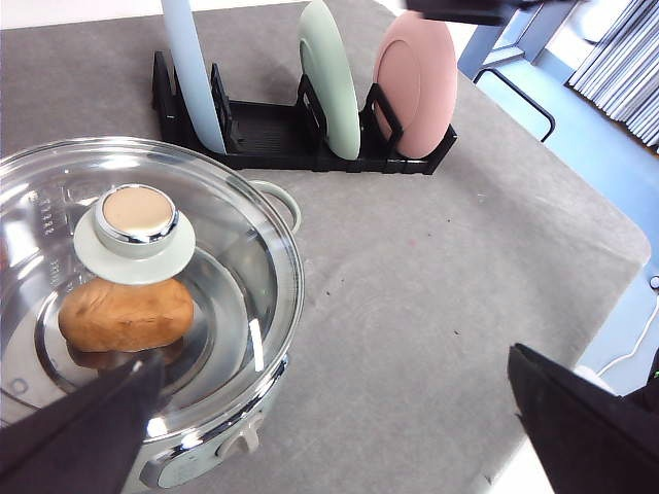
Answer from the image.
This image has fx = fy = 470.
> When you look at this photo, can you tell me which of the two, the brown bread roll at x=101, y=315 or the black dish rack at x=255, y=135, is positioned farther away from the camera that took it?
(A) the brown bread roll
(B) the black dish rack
B
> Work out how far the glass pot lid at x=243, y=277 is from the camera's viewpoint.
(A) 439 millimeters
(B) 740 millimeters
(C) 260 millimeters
A
